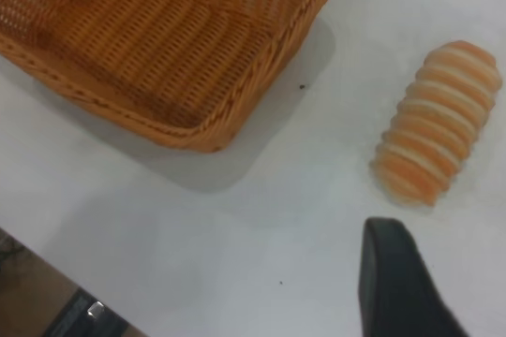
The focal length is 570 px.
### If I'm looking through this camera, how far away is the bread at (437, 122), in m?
0.430m

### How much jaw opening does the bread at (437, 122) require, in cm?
6.3cm

